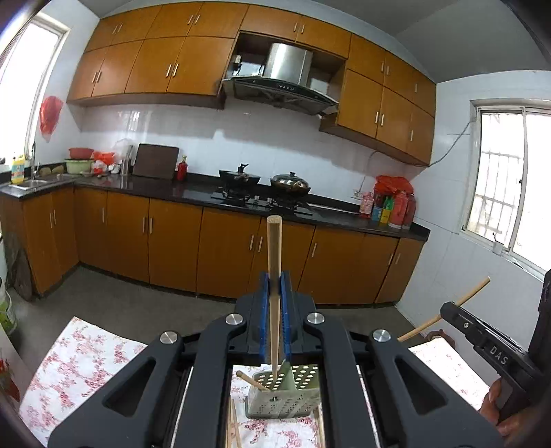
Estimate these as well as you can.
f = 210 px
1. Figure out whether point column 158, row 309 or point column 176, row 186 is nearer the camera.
Point column 158, row 309.
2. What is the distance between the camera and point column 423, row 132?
5.1 feet.
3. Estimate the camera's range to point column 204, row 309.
4.5 feet.
